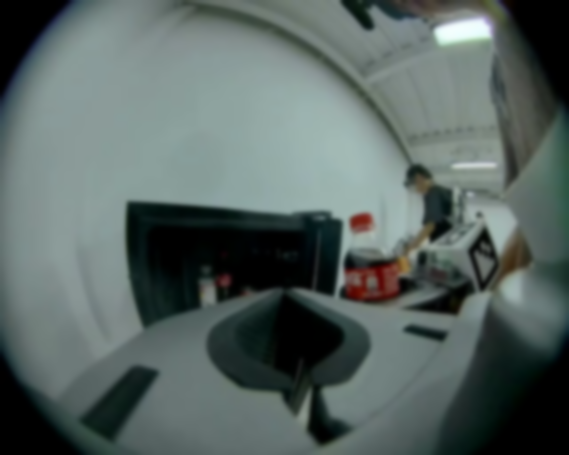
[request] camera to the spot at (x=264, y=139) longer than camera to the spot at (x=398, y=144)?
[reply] no
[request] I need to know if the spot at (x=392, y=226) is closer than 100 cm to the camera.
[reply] no
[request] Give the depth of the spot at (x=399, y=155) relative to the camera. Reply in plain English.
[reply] Measured from the camera, the spot at (x=399, y=155) is 207.9 cm away.
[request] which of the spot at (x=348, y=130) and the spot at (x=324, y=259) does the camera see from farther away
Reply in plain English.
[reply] Comparing how far the spot at (x=348, y=130) and the spot at (x=324, y=259) are from the camera, the farther is the spot at (x=348, y=130).
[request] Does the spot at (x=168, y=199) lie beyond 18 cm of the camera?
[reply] yes
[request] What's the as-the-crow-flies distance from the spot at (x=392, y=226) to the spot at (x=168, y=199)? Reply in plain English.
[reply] The spot at (x=392, y=226) and the spot at (x=168, y=199) are 256.5 cm apart.
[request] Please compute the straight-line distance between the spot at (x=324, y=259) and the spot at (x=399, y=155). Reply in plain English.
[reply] From the spot at (x=324, y=259) to the spot at (x=399, y=155) it is 327.7 cm.
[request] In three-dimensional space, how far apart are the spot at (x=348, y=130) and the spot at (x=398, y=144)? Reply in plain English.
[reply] The Euclidean distance from the spot at (x=348, y=130) to the spot at (x=398, y=144) measures 228.3 cm.
